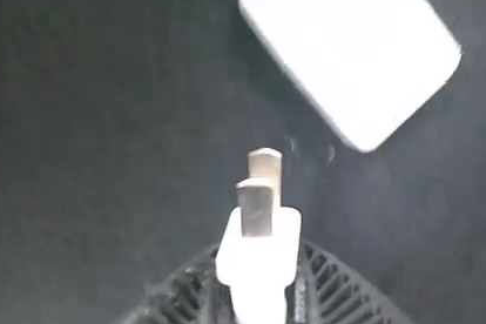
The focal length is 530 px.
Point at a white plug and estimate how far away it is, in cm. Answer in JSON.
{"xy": [257, 256], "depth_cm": 11.4}
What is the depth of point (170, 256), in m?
0.145
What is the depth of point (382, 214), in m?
0.152
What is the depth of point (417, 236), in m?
0.155
